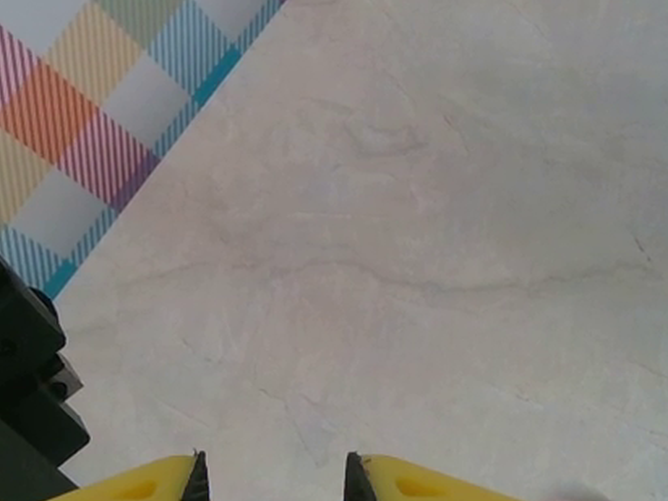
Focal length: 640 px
Q1. Depth reading at the surface at [312, 333]? (in millimeters)
A1. 495 millimeters

Q2. Camera distance of the surface at [565, 488]? (in millimeters)
A2. 355 millimeters

Q3. Report the depth value at the surface at [613, 143]. (in millimeters)
A3. 445 millimeters

